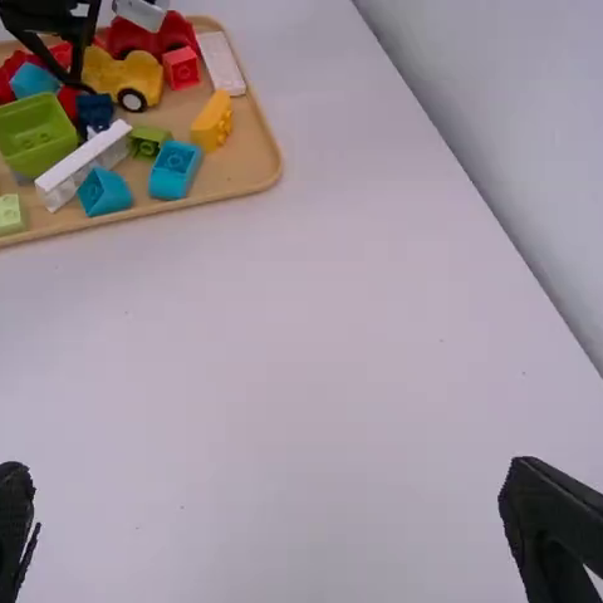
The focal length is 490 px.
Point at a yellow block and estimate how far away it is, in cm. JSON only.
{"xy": [211, 126], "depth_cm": 45.3}
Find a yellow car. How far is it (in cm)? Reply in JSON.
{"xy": [131, 81], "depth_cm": 48.9}
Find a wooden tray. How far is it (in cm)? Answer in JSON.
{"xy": [248, 163], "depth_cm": 47.4}
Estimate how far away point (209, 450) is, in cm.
34.8
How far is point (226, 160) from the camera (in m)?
0.475
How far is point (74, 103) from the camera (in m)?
0.455
